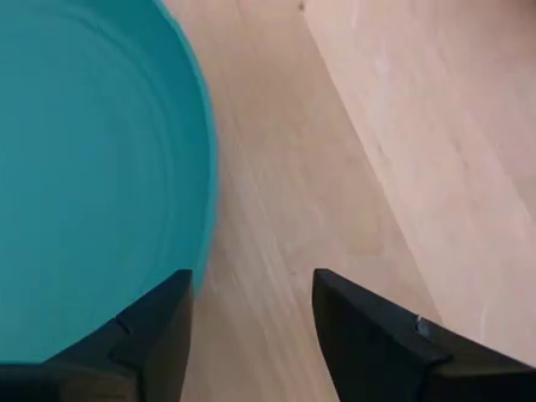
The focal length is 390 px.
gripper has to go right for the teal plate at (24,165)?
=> no
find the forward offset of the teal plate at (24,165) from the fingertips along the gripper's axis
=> 6.9 centimetres
